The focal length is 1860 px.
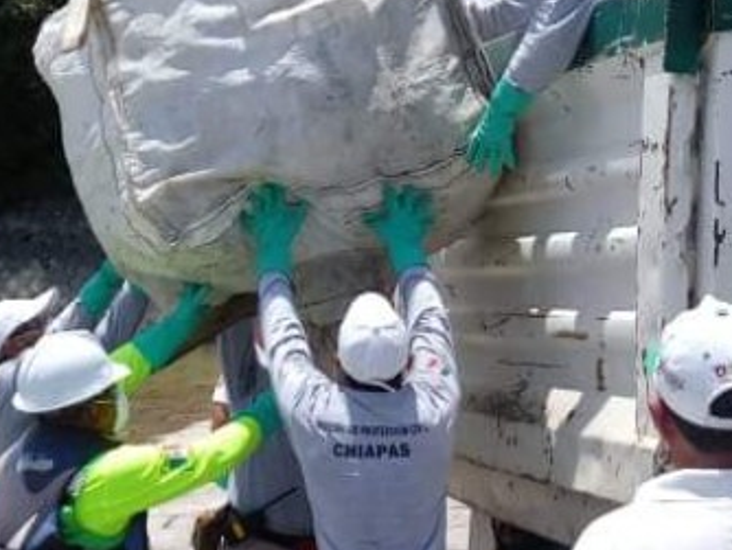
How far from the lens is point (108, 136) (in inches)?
177

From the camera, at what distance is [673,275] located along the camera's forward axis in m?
3.75

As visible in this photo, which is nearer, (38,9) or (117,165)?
(117,165)

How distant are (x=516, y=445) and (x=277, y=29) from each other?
1.17 metres

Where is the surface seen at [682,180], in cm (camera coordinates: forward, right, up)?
(376, 64, 19)

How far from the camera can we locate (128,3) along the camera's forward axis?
4.42 m

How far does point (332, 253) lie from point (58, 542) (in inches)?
38.2

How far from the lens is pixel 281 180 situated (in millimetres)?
4351

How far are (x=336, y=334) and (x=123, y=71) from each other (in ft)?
2.91

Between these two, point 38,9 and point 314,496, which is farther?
point 38,9

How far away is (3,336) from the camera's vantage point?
5.23 m

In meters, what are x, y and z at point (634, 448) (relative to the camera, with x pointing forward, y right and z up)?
(3.91, 0.57, -0.37)

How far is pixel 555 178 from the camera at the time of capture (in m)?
4.45

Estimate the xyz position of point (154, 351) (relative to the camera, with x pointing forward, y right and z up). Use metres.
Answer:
(4.71, -0.53, -0.19)

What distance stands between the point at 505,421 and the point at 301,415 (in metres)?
0.74

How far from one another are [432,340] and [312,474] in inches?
16.5

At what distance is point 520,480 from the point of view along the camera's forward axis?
183 inches

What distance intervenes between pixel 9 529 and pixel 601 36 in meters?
1.75

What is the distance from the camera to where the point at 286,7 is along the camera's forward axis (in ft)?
14.2

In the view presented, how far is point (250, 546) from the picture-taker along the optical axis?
5.07m
